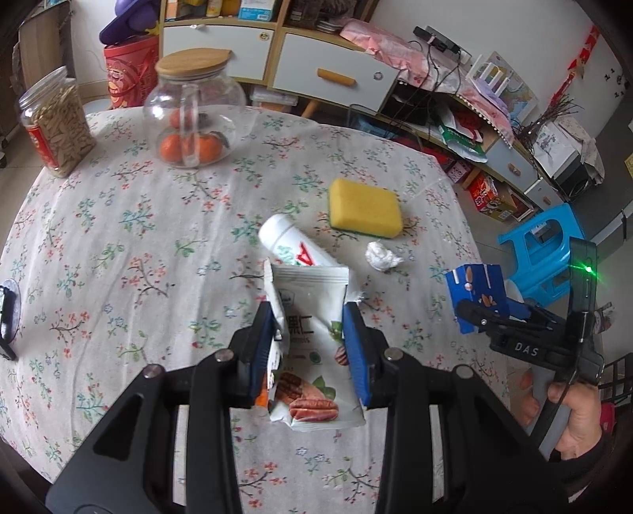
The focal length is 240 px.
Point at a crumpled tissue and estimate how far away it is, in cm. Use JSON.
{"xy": [381, 257], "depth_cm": 26.4}
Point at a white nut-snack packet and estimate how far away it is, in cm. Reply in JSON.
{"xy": [308, 288], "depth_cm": 11.9}
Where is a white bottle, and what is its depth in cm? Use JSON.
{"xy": [292, 245], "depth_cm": 21.9}
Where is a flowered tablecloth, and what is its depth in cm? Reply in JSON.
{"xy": [118, 237], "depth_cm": 19.8}
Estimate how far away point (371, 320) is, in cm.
24.0
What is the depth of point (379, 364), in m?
0.07
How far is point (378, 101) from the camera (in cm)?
67.7
